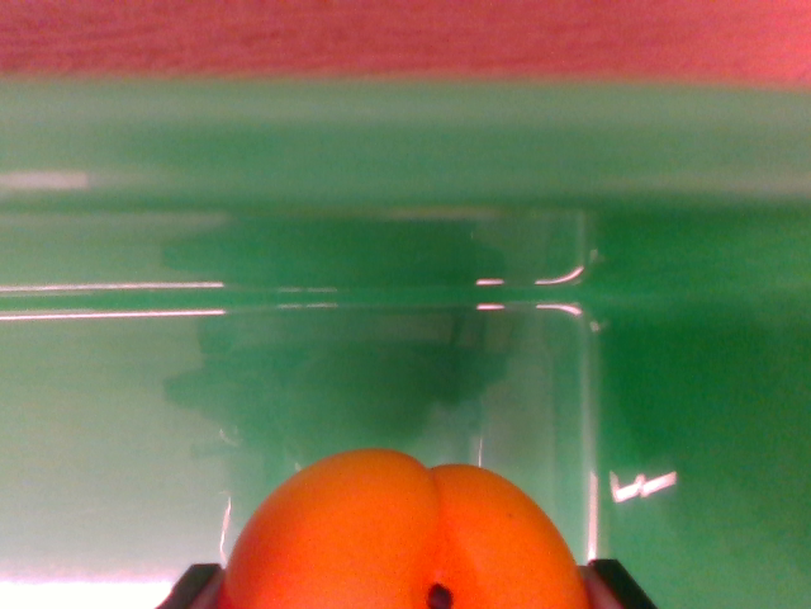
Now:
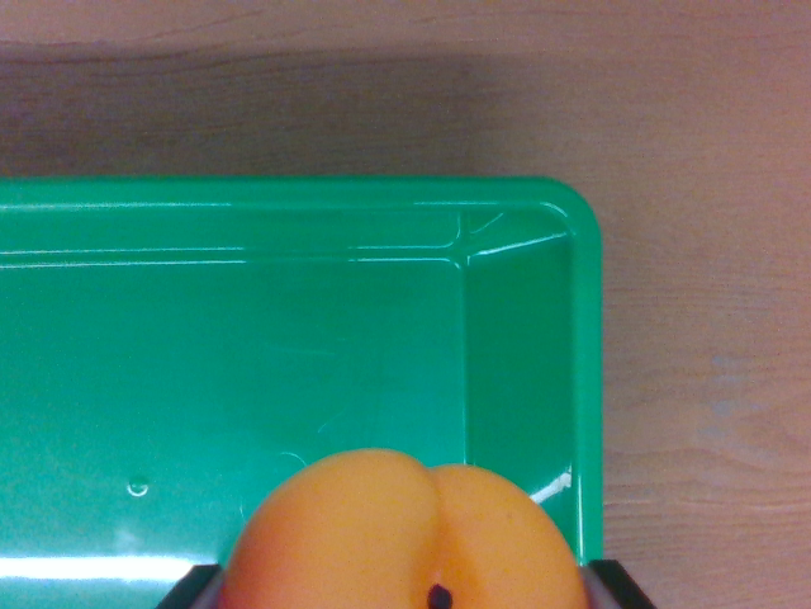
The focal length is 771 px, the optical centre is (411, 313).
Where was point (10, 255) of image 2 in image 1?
out of view
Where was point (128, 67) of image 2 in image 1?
out of view
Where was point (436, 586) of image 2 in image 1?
moved
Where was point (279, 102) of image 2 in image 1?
out of view
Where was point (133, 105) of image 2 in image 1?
out of view
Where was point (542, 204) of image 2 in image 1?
out of view
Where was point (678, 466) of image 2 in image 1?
out of view
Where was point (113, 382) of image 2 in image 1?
out of view
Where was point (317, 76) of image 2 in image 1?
out of view
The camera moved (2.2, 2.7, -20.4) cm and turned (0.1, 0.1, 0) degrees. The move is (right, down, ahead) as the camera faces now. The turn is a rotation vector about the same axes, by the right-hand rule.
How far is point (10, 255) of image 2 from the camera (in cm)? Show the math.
In image 1: out of view, so can't triangulate
Depth ~ 38.4 cm
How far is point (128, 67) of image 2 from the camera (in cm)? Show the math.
In image 1: out of view, so can't triangulate
Depth ~ 38.6 cm
